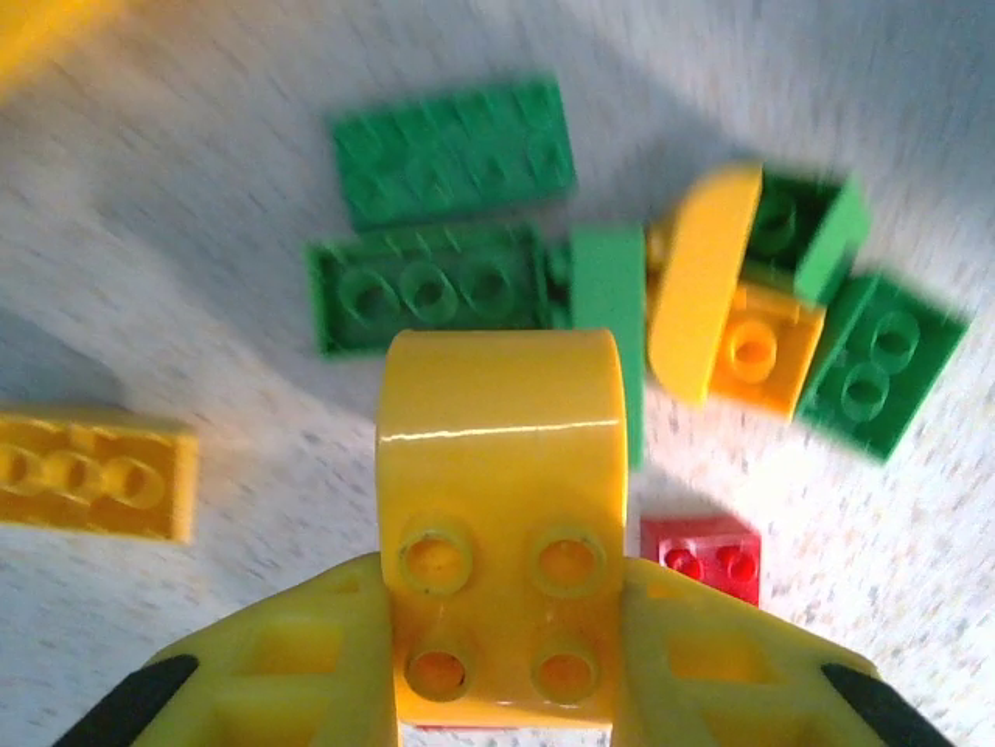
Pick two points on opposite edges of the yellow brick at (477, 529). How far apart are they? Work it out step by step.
Real span: about 3.1 cm
Endpoints: (381, 529), (622, 529)
Span in the image = 622 - 381 = 241 px
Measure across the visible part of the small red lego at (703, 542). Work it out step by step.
Real span: about 3.6 cm
Endpoints: (643, 517), (759, 567)
Span in the image = sqrt((759 - 643)^2 + (567 - 517)^2) = 126 px
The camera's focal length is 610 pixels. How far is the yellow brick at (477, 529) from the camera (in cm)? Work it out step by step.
Distance from the camera = focal length * real span / span in the image = 610 * 3.1 / 241 = 7.8 cm
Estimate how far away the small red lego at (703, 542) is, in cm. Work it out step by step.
Distance from the camera = focal length * real span / span in the image = 610 * 3.6 / 126 = 17.4 cm
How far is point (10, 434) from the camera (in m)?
0.166
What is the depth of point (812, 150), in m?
0.185
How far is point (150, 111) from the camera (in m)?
0.178
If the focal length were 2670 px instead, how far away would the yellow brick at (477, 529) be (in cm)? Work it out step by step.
Distance from the camera = focal length * real span / span in the image = 2670 * 3.1 / 241 = 34.3 cm
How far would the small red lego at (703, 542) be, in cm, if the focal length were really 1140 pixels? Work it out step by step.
Distance from the camera = focal length * real span / span in the image = 1140 * 3.6 / 126 = 32.6 cm
